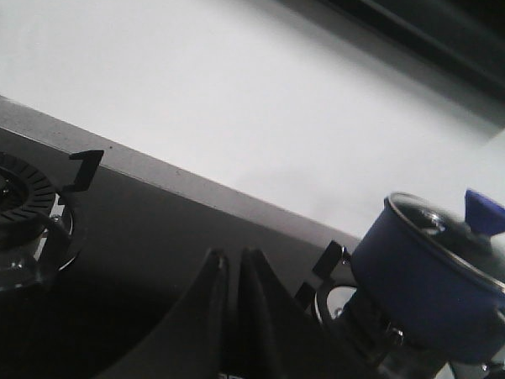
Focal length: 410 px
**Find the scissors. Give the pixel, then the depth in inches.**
I don't see the scissors anywhere in the frame.

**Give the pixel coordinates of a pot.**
(429, 282)

